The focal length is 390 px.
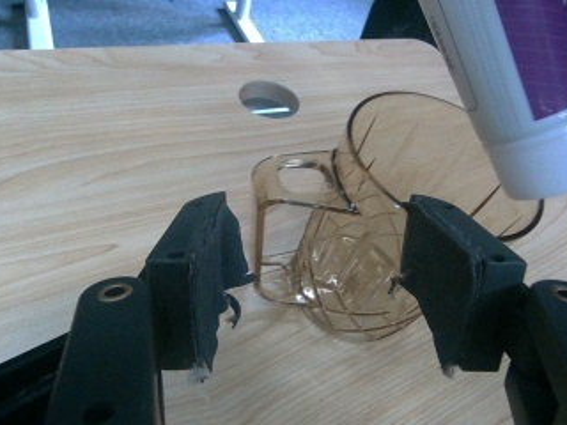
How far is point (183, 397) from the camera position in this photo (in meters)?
0.164

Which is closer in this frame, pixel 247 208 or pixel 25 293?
pixel 25 293

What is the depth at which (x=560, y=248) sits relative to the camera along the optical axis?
28.1cm

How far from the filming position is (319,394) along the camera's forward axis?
0.178 metres

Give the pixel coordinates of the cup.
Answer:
(385,257)

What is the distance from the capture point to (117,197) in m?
0.221

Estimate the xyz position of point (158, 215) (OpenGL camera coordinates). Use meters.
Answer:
(-0.072, -0.002, -0.220)

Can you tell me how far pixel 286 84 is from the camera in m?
0.334

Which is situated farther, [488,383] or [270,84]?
[270,84]

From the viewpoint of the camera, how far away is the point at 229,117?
0.288 m

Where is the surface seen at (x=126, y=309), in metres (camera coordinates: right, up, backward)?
(-0.026, -0.016, -0.063)

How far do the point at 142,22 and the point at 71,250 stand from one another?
1546 mm

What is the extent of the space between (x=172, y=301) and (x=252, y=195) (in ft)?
0.584

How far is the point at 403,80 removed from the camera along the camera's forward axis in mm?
386

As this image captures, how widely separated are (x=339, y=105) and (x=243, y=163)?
0.388 feet

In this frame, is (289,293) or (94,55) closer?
(289,293)

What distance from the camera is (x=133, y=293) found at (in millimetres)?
67

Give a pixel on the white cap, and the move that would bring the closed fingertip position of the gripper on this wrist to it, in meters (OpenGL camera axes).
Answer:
(550,154), offset (0.079, 0.027, -0.013)

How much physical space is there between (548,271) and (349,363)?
0.169 metres
